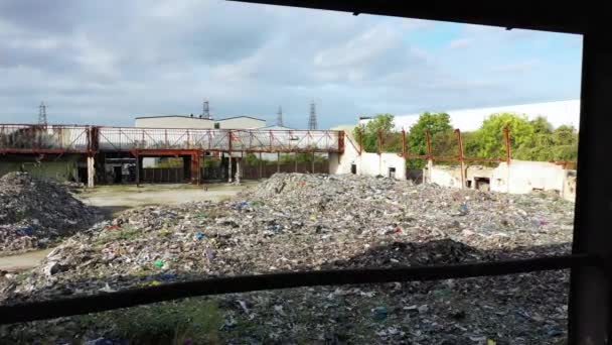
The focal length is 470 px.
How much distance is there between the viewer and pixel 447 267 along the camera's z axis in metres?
1.58

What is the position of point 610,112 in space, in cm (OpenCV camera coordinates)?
(118, -23, 181)

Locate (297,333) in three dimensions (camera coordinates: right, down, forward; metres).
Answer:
(-0.08, 1.49, 4.30)

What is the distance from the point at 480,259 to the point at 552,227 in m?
4.69

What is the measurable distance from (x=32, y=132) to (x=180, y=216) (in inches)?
741

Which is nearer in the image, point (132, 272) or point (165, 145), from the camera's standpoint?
point (132, 272)

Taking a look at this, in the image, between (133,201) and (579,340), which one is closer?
(579,340)

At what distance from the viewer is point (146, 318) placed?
4.20 m

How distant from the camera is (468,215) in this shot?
38.3 feet

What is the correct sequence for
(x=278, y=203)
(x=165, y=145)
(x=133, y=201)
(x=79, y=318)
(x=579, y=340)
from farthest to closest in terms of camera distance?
(x=165, y=145) → (x=133, y=201) → (x=278, y=203) → (x=79, y=318) → (x=579, y=340)

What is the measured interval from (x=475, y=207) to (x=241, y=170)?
69.2ft

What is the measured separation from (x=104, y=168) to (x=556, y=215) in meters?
25.0

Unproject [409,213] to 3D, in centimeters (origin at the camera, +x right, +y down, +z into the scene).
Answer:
(269, 106, 1215)

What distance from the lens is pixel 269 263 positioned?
7051mm

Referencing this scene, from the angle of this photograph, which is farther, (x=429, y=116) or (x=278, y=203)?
(x=429, y=116)

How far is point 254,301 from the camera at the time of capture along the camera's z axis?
5102mm

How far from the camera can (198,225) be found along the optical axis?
379 inches

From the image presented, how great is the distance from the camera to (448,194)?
14.9 m

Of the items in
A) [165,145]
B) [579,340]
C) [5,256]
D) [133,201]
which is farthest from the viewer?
[165,145]

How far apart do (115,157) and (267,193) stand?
16.6 meters

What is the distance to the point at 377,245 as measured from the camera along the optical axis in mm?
7301

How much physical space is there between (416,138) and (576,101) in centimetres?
805

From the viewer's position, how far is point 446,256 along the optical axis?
254 inches
